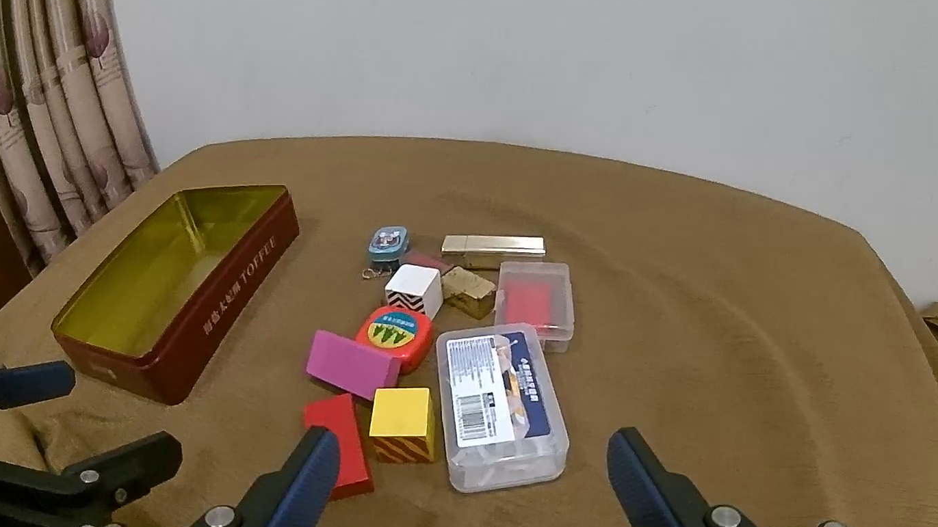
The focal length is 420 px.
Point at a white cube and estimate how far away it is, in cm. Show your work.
Pixel: (412, 288)
Opposite edges: (390, 279), (442, 296)
Size in the image = √((442 - 390)² + (296 - 279)²) = 55 px
Real size ≈ 3.6 cm
Distance from the camera = focal length · real size / size in the image = 420 · 3.6 / 55 = 27.5 cm
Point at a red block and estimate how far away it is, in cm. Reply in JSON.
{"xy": [332, 414], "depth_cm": 20.8}
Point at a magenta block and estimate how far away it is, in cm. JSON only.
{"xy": [355, 368], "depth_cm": 22.4}
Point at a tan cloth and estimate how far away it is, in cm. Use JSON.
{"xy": [743, 327], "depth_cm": 26.6}
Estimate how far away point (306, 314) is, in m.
0.298
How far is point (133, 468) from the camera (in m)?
0.096
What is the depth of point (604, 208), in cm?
38.7
